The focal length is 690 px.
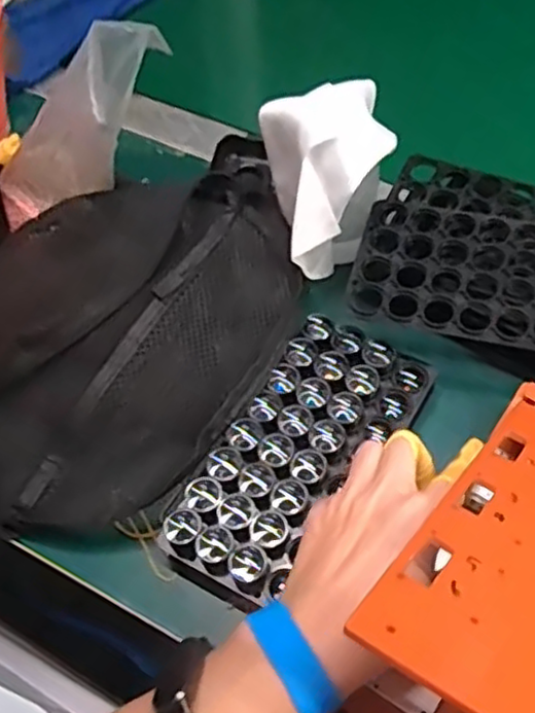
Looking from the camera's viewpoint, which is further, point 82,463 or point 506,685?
point 82,463

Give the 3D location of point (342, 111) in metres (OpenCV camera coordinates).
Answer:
(0.050, -0.154, 0.470)

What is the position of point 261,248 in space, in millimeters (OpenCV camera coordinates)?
(-3, -76, 523)

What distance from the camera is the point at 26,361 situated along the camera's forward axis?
50.7cm

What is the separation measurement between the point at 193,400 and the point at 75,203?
176 millimetres

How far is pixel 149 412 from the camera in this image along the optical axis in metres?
0.486

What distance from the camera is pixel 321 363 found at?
1.529 ft

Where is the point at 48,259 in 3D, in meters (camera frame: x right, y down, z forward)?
(-0.155, -0.066, 0.530)

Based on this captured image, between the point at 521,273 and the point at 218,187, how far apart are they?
23.4 centimetres

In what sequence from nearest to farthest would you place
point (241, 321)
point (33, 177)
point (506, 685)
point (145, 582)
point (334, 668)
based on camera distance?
point (506, 685), point (334, 668), point (145, 582), point (241, 321), point (33, 177)

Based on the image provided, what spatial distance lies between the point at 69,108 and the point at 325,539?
417 mm

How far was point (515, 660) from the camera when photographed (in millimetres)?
250

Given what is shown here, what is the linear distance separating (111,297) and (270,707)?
32.2 centimetres

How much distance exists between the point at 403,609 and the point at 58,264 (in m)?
0.375

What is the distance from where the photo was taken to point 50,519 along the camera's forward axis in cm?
46.2

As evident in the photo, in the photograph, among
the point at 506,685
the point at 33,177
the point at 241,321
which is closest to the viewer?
the point at 506,685

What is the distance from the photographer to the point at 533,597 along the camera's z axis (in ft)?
0.915

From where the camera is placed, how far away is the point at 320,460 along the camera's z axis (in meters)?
0.428

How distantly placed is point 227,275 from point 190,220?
0.061 meters

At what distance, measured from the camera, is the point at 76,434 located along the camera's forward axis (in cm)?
46.7

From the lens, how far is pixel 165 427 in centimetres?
49.0

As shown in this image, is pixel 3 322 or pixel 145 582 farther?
pixel 3 322

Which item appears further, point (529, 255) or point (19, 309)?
point (19, 309)
